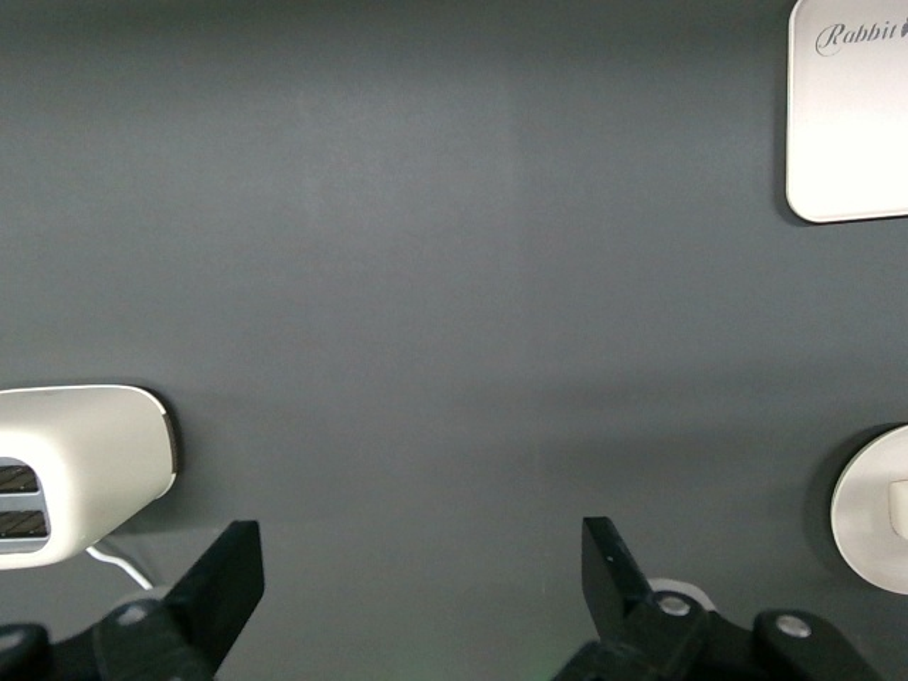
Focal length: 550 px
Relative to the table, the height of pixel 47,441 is 0.155 metres.
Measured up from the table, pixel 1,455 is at 0.166 metres.
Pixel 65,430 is 0.133 metres above the table.
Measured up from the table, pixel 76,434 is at 0.128 metres.
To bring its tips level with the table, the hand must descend 0.428 metres.
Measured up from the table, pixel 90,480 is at 0.140 metres.
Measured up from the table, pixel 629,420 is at 0.000 metres.
